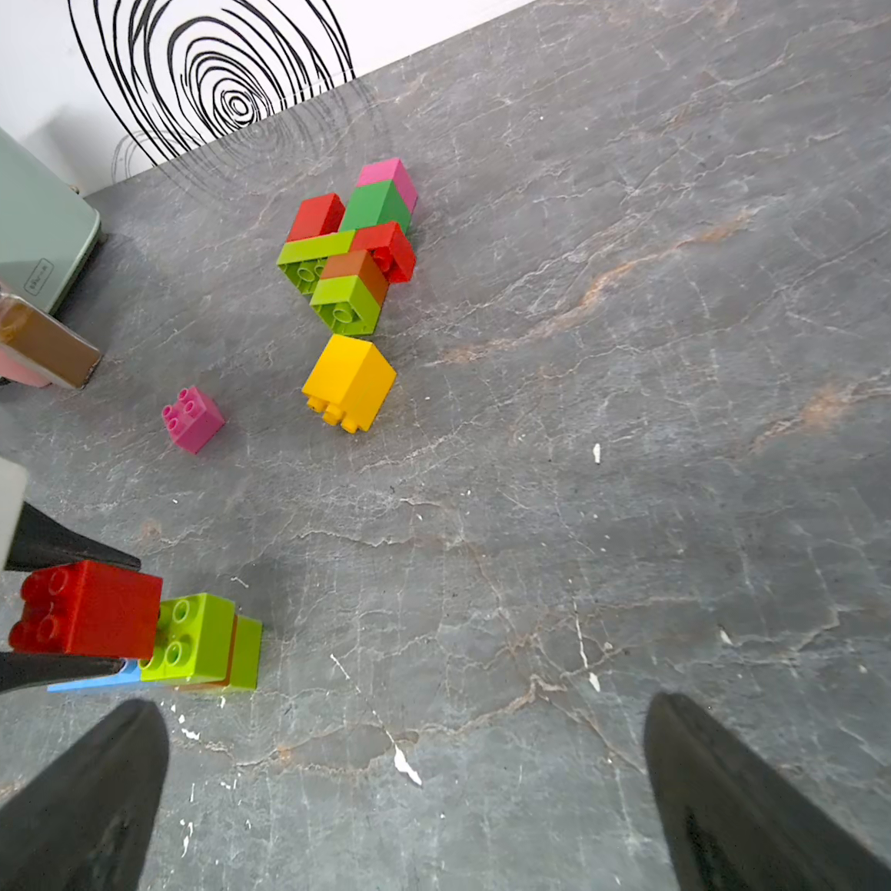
gripper close to the small pink studded plastic brick near (191, 418): should it move right or left to back off?
right
Horizontal direction for moving the small pink studded plastic brick near (191, 418) to the yellow brick near (350, 383)? (left/right)
right
which way does the yellow brick near (350, 383) need to move to get to the lime-green plastic brick near (196, 620)? left or right?
left
depth check: moving the small pink studded plastic brick near (191, 418) to the lime-green plastic brick near (196, 620), does it go closer to the camera or farther from it?
closer
